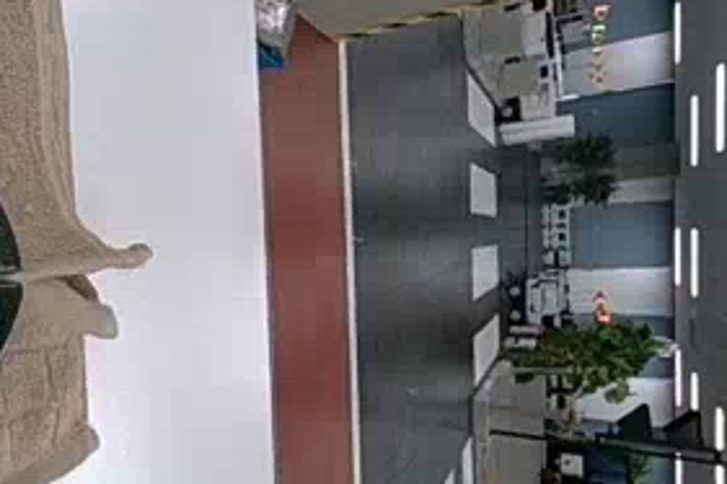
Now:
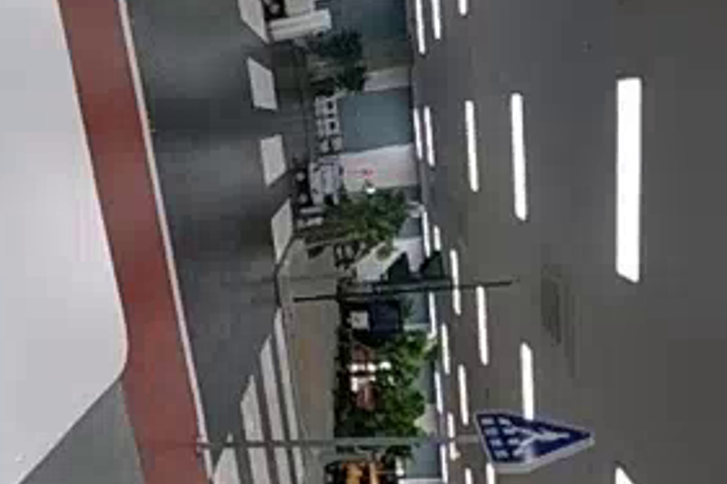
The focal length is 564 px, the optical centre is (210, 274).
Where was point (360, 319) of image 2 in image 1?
[572, 463]
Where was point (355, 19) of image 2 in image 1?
[607, 123]
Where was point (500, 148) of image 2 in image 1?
out of view
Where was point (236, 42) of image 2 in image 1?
[459, 145]
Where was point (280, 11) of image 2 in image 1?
[514, 115]
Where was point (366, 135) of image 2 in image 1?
[604, 252]
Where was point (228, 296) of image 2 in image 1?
[412, 417]
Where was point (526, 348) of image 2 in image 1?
out of view
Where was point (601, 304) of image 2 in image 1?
out of view
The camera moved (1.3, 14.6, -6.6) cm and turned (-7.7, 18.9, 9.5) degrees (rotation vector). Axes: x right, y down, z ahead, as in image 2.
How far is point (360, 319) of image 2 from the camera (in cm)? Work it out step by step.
Same point in image 1: (572, 463)
Lens distortion: small
With the camera's turn undone = (572, 463) rotated by (7.7, -18.9, -9.5) degrees = (358, 324)
Shift in y = 324 - 319 = 5 px, too small to triangulate
Estimated depth ≈ 1430.8 cm
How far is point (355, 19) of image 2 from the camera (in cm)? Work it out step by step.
Same point in image 1: (607, 123)
Lens distortion: small
With the camera's turn undone = (607, 123) rotated by (7.7, -18.9, -9.5) degrees = (355, 23)
Shift in y = 23 - 19 = 4 px, too small to triangulate
Estimated depth ≈ 1438.3 cm
